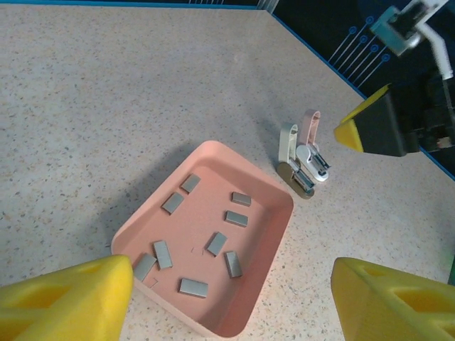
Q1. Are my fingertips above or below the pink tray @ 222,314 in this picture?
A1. above

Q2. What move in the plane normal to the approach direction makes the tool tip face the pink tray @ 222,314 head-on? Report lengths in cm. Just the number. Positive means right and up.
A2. (-0.8, -16.7)

